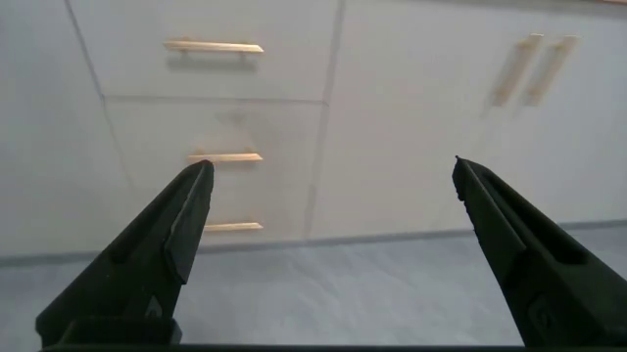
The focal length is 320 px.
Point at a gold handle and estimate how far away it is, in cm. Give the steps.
Location: (527, 45)
Edges: (495, 104), (534, 33)
Apparent span = sqrt((534 - 495)^2 + (104 - 33)^2) = 81 px
True span: about 15.4 cm
Distance = focal length * true span / apparent span = 320 * 15.4 / 81 = 60.8 cm
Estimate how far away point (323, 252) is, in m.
0.966
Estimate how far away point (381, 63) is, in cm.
58.2
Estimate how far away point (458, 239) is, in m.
1.062
